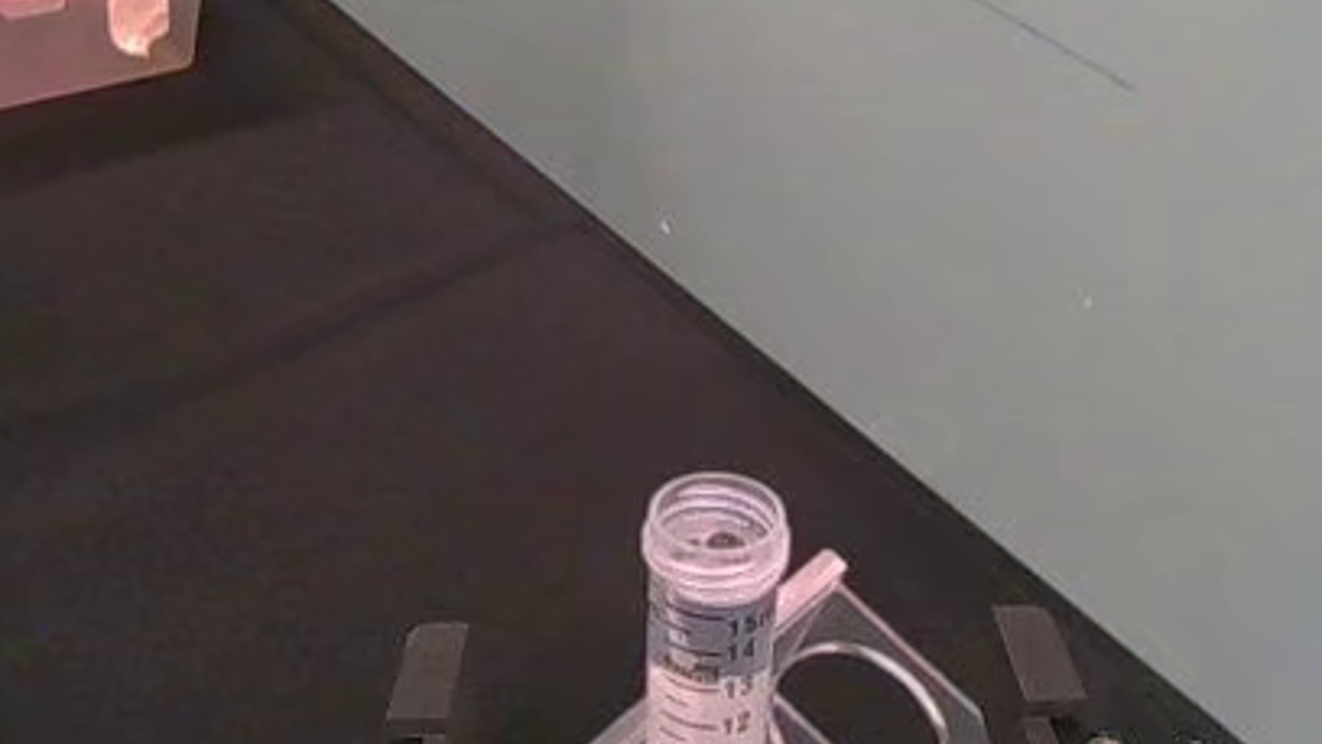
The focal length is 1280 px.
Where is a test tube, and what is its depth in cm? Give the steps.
Position in the image: (709, 677)
Edges: (644, 693), (771, 693)
Span in pixels = 771 - 644 = 127 px
Physical span ≈ 1.7 cm
Depth = focal length * physical span / span in pixels = 1280 * 1.7 / 127 = 17.1 cm
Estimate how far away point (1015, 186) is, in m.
0.722
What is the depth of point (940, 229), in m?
0.763
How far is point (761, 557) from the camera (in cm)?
15.8
